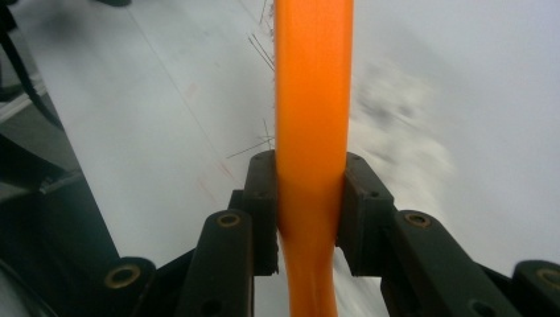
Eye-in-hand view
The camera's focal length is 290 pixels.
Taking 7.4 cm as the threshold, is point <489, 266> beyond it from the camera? Yes
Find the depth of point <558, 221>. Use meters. It's about 0.184 m away.
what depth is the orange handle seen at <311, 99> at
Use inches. I'd say 3.3 in.
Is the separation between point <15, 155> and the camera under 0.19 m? No
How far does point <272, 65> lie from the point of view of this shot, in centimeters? That's 23.8 cm.
